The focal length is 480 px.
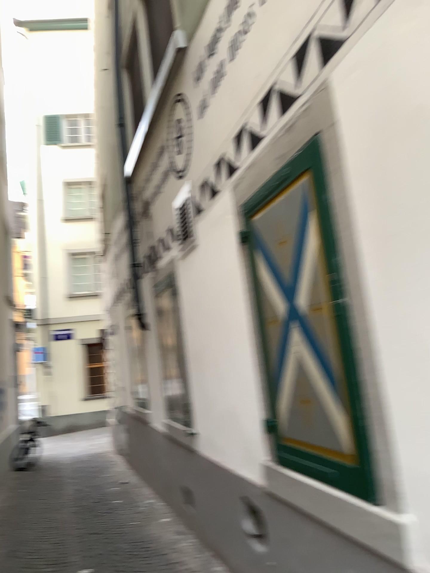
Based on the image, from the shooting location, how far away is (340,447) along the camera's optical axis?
2045mm

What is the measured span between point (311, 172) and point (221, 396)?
6.69 feet

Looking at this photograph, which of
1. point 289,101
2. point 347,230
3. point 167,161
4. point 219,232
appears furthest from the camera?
point 167,161

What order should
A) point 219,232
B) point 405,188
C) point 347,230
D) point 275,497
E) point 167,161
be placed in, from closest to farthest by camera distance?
point 405,188
point 347,230
point 275,497
point 219,232
point 167,161

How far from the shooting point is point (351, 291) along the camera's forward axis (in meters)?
1.90

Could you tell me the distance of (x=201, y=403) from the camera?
13.6 ft

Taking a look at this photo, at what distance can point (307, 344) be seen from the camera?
2281 mm

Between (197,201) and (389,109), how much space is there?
237 cm

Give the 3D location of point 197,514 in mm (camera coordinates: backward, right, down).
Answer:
(-4426, -174, 2130)

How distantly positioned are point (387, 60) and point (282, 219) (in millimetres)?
974

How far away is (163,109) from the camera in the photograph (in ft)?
15.1

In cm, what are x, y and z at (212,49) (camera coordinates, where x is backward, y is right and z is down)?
(-324, -2, -160)

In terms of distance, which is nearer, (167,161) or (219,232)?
(219,232)

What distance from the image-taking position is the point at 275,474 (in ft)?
8.81

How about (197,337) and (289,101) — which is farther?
(197,337)

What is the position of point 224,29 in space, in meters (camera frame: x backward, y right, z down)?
(-3.03, 0.05, -1.62)

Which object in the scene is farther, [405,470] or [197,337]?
[197,337]

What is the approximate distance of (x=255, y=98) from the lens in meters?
2.63

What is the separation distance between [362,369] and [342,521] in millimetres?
708

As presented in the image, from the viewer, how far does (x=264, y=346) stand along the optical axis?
2838 millimetres

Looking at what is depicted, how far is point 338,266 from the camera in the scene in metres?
1.99

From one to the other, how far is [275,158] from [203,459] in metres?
2.79

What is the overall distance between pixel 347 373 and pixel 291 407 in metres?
0.56
